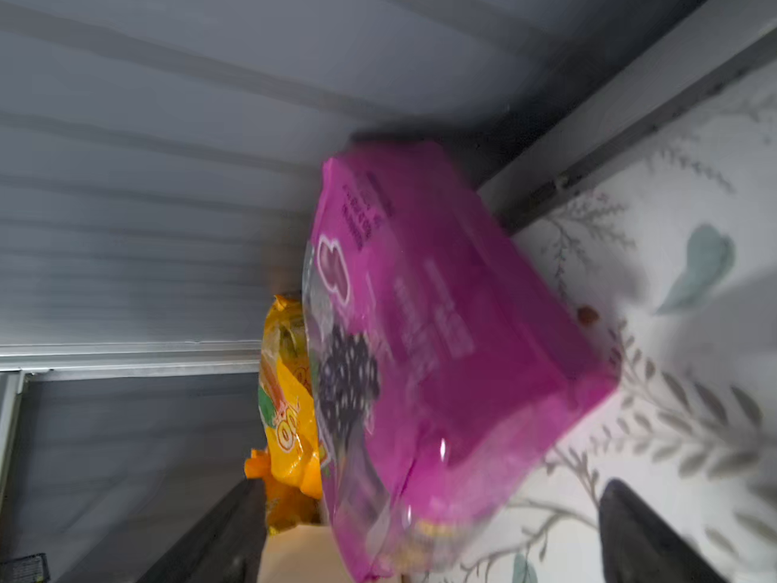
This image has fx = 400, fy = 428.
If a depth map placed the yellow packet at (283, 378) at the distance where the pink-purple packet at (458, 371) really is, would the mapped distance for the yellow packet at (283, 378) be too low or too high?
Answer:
too low
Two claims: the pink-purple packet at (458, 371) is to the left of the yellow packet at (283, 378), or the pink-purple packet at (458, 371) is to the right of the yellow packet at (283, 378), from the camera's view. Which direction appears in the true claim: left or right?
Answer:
right
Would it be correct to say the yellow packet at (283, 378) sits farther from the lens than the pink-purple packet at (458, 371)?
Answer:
yes
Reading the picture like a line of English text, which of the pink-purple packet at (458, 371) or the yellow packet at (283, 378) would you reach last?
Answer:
the pink-purple packet
